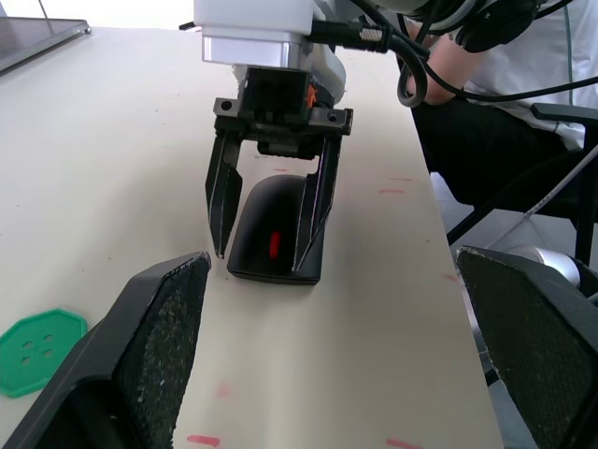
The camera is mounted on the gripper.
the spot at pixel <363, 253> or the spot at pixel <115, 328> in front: spot at pixel <115, 328>
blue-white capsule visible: 0.
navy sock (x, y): Not in view.
